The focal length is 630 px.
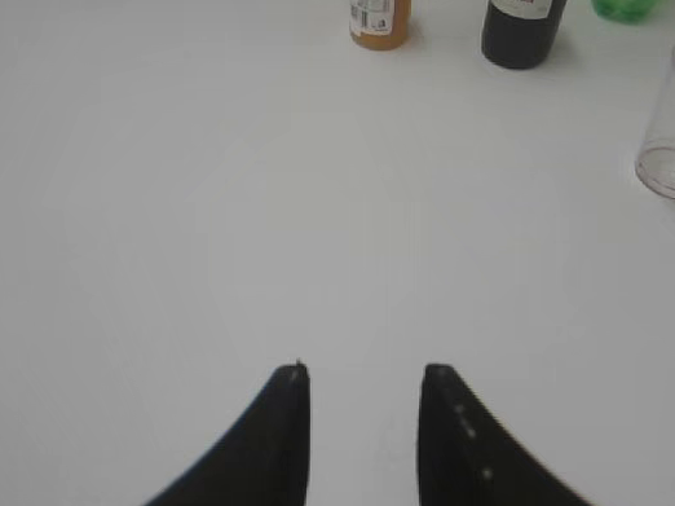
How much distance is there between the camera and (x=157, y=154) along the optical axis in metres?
0.41

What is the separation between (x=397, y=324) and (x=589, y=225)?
141mm

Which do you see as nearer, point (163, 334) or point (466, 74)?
point (163, 334)

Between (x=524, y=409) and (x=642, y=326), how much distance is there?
0.09 meters

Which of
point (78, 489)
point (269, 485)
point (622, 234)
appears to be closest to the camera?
point (269, 485)

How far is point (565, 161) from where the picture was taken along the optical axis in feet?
1.38

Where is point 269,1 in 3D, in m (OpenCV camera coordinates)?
(-0.056, -0.206, 0.522)

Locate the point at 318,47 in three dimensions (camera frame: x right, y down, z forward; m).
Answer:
(-0.014, -0.158, 0.488)

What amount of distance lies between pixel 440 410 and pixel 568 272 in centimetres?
28.8

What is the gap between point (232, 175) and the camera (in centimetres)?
39.8

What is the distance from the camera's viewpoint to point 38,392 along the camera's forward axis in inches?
11.95

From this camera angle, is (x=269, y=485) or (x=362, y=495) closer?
(x=269, y=485)

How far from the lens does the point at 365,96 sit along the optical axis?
0.46 meters

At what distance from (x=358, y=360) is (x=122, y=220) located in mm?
161

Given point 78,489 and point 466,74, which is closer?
point 78,489

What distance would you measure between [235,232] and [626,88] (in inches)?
12.41

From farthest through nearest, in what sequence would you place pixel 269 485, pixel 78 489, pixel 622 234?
pixel 622 234 → pixel 78 489 → pixel 269 485

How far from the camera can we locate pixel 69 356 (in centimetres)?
31.6

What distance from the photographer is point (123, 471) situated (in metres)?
0.28

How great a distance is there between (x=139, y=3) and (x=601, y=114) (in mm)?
366

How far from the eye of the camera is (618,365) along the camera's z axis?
324 mm

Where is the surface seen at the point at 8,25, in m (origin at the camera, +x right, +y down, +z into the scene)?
(-0.246, -0.171, 0.484)

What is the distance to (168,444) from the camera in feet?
0.96
